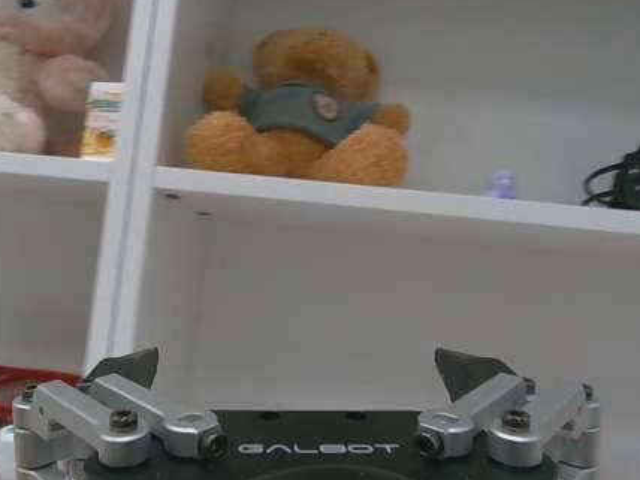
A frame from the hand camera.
Which one is less deep in the scene, pixel (x=156, y=132) or pixel (x=242, y=226)?
pixel (x=156, y=132)

How far is pixel (x=332, y=24) from pixel (x=242, y=226) in mm?
279

What's the z-distance of pixel (x=510, y=90) from the camera in mm?
732

Is the separation between pixel (x=68, y=126) and the camera under 510 mm?
no

Give the depth of pixel (x=293, y=359) relative to the camera. (in mm)
714

Estimate the camera's range to pixel (x=332, y=24). (in mm)
738

Not the pixel distance, the real one: how far is pixel (x=156, y=132) from pixel (x=428, y=400) in mm?
443

